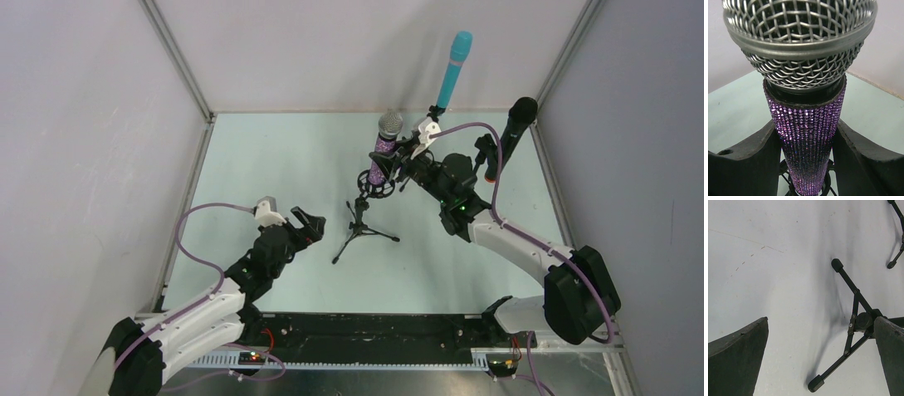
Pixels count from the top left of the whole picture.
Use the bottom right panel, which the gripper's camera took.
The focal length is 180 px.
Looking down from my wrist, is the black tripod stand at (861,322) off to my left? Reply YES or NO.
NO.
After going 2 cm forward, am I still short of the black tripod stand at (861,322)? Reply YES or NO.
YES.
